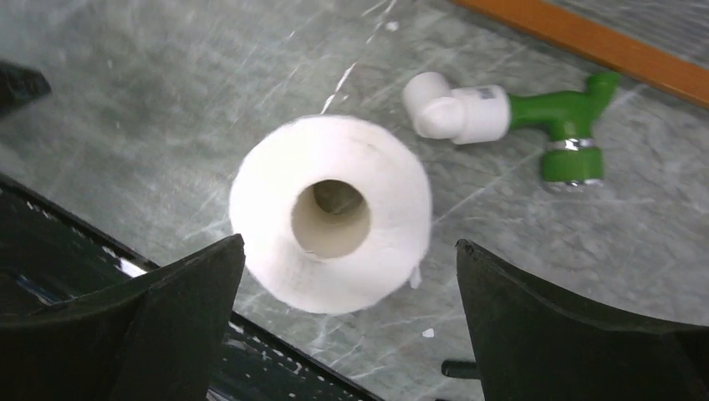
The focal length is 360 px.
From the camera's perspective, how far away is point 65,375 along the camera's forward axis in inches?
2.44

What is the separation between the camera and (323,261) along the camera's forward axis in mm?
185

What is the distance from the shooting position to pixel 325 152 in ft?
0.58

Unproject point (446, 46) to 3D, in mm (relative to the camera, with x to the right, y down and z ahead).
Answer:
(63, -112, 265)

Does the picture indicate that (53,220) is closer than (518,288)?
No

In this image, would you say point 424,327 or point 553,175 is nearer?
point 553,175

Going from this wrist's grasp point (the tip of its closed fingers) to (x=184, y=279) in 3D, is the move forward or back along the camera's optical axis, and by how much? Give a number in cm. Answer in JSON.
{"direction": "back", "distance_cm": 4.8}

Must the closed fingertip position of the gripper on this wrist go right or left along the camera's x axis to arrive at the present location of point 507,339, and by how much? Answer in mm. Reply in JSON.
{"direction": "right", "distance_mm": 44}

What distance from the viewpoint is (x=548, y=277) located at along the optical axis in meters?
0.30

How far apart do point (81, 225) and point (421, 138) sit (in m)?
0.28

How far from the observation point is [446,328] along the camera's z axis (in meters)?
0.30

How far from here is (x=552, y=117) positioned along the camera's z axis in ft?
0.82

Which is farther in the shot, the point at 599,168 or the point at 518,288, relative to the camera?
the point at 599,168

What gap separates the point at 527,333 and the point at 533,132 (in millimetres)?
230

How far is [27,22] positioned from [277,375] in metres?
0.33

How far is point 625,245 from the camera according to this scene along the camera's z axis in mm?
293

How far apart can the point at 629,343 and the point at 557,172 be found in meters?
0.23

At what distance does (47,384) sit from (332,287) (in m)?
0.13

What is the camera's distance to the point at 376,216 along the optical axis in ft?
0.60

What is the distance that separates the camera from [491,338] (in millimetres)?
106

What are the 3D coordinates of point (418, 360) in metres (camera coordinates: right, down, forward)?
(0.049, 0.138, 0.309)

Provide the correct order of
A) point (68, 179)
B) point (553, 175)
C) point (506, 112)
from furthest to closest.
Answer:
point (68, 179), point (553, 175), point (506, 112)

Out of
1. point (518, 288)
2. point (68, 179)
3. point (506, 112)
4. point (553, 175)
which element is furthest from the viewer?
point (68, 179)

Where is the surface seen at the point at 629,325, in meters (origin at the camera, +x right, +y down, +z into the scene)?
(0.045, 0.021, 0.060)

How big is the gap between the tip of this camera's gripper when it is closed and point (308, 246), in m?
0.05

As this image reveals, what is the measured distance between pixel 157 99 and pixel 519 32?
10.74 inches

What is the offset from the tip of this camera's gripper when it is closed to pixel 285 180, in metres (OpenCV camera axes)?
(-0.031, -0.028, 0.029)
